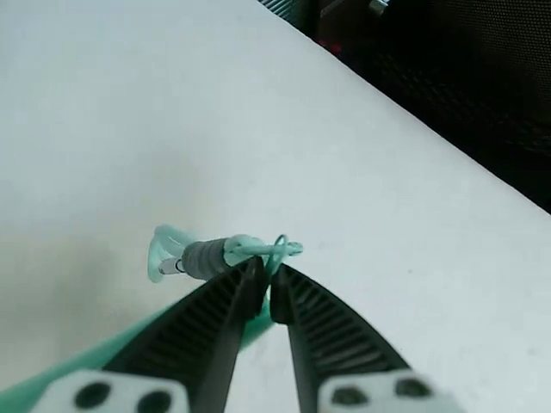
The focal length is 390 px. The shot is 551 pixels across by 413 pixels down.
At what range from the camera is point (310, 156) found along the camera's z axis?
0.366m

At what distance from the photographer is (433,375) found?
0.307m

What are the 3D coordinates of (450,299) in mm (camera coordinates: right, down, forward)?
(142, 79, 332)

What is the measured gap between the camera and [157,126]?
35.6 cm

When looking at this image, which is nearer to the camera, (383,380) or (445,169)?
(383,380)

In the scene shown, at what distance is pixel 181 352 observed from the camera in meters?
0.088

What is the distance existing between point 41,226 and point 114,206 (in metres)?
0.056

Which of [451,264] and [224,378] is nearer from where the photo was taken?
[224,378]

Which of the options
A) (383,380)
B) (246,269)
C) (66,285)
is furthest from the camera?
(66,285)

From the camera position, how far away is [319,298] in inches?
4.43

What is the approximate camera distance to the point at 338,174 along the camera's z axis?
0.363 metres

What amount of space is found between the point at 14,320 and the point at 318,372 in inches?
11.33

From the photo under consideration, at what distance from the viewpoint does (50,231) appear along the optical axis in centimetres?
30.9

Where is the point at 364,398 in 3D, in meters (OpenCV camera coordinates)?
(0.016, 0.037, 0.076)

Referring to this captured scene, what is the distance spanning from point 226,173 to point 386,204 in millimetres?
148

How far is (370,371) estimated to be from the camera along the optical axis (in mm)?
85

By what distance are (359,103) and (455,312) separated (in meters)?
0.216

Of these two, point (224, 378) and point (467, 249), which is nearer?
point (224, 378)

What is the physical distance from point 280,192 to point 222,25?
19.7 cm

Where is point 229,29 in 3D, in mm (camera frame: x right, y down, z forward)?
(-57, -186, 408)

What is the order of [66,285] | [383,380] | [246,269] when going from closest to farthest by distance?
[383,380], [246,269], [66,285]

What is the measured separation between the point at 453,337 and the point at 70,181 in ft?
1.125

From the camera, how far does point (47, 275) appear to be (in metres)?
0.297
